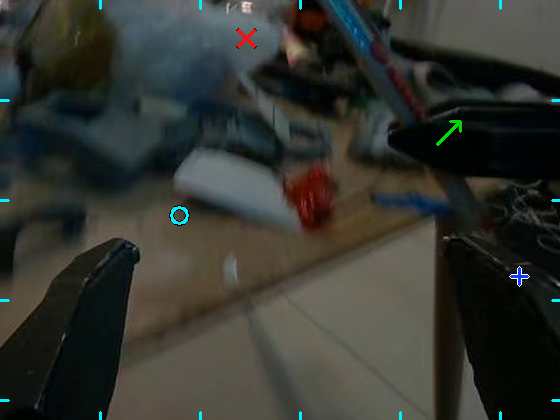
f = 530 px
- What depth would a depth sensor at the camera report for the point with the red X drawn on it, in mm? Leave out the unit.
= 426
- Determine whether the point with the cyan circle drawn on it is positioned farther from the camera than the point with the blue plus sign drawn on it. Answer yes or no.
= Yes.
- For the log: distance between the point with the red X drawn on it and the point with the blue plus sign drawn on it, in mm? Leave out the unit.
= 377
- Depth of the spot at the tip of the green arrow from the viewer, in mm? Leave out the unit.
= 219
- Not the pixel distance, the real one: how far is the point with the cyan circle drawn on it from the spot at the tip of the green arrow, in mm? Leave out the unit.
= 171
